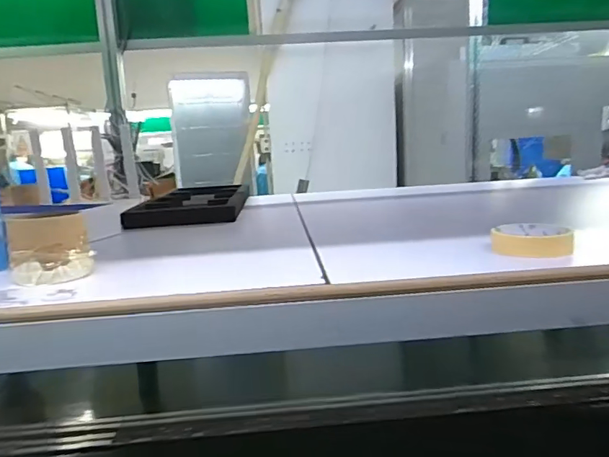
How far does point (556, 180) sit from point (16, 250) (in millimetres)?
1456

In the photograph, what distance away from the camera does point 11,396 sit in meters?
1.690

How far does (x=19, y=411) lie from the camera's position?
5.555ft

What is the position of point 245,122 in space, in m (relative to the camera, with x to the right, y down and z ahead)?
(-0.359, -0.645, 2.892)

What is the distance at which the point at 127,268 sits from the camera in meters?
0.857

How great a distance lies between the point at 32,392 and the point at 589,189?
6.465 feet

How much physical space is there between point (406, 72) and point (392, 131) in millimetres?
335

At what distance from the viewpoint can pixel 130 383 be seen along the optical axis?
4.891ft

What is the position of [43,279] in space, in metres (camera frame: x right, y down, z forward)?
(-0.292, 0.057, 0.534)

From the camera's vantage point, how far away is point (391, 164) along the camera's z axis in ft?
9.241

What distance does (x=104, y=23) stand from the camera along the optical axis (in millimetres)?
1261

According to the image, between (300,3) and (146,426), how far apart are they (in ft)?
7.372

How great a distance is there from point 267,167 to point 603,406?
2157mm

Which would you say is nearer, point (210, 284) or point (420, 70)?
point (210, 284)

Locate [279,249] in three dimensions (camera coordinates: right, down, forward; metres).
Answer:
(-0.048, 0.040, 0.898)

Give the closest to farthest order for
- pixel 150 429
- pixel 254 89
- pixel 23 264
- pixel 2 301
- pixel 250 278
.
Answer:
pixel 2 301
pixel 23 264
pixel 250 278
pixel 150 429
pixel 254 89

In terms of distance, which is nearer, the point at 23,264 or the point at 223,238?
the point at 23,264

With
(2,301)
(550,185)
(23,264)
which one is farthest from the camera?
(550,185)

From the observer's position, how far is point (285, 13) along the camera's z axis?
2.579 m

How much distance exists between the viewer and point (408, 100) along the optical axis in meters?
2.589

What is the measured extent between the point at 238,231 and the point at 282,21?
2.024 m

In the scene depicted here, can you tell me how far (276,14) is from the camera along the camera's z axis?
254.9 cm

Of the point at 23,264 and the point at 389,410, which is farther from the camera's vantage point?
the point at 389,410
